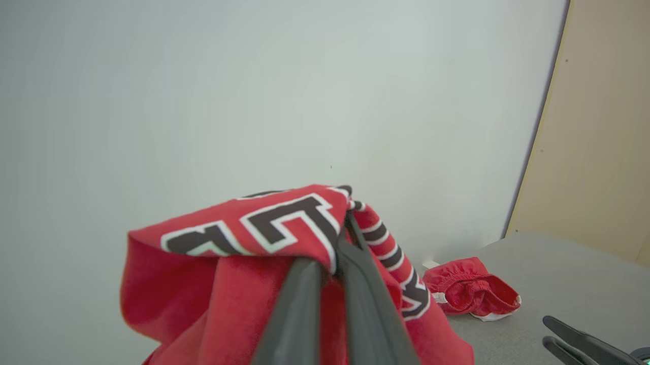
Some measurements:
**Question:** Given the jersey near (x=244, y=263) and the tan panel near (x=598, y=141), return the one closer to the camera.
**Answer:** The jersey sits closer.

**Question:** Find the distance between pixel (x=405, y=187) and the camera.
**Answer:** Estimated at 88.1 centimeters.

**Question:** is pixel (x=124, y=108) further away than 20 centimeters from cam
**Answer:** yes

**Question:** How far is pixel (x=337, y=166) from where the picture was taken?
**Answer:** That's 69.2 centimeters.

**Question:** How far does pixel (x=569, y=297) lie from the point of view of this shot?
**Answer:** Approximately 56.0 centimeters.

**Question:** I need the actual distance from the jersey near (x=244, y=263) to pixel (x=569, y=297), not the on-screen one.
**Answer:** Looks like 80.6 centimeters.

